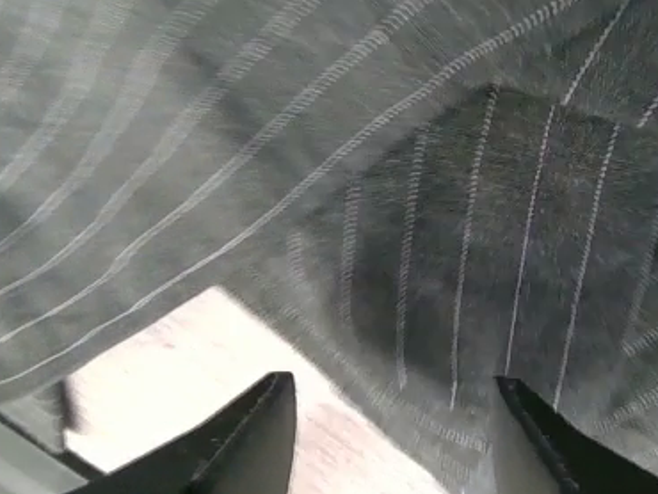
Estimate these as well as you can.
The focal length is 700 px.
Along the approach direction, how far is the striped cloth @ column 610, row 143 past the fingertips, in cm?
2.1 cm
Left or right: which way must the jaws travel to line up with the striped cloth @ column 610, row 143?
right
